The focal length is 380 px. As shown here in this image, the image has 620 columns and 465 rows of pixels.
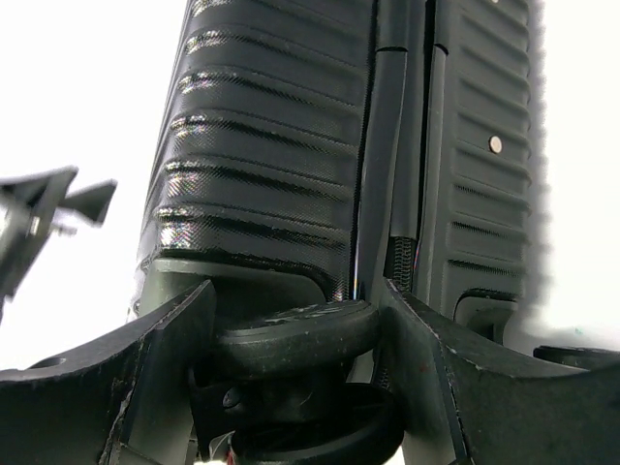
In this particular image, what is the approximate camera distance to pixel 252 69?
0.500 ft

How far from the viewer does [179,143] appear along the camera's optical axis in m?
0.142

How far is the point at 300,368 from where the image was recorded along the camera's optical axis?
10.1 cm

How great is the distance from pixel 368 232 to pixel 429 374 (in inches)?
3.11

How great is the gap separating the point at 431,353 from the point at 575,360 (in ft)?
0.485

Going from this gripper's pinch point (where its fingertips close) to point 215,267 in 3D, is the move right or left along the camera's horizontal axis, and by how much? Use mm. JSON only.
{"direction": "left", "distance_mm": 29}

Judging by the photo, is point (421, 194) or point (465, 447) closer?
point (465, 447)

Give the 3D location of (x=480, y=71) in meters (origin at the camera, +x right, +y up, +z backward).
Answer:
(0.088, 0.085, -0.198)

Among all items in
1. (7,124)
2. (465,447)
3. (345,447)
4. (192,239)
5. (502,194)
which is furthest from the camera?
(7,124)

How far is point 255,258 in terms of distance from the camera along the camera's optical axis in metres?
0.137

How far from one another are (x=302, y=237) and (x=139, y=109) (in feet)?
2.702

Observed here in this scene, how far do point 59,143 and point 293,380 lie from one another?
0.874 meters

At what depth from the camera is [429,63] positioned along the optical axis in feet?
0.595

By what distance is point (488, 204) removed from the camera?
189 millimetres

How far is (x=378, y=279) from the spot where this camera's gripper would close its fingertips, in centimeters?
3.3

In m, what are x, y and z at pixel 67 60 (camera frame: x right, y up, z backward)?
(-0.498, 0.356, -0.770)

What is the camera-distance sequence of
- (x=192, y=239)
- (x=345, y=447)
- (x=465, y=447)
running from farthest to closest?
(x=192, y=239)
(x=345, y=447)
(x=465, y=447)

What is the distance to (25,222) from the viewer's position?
0.501 m

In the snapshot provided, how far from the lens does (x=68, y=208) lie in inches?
21.97

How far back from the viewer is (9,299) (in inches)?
21.45

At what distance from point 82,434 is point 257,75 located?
0.436 feet

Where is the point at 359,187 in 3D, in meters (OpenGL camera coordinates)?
(0.020, 0.020, -0.159)

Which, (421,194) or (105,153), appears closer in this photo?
(421,194)

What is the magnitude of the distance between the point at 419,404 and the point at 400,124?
11.8cm

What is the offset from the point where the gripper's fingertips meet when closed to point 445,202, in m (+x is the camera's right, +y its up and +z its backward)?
(0.066, 0.034, -0.025)

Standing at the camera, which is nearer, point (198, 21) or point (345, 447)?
point (345, 447)

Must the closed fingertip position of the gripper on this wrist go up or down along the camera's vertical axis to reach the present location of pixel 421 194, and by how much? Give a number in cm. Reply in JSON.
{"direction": "up", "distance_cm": 3.7}
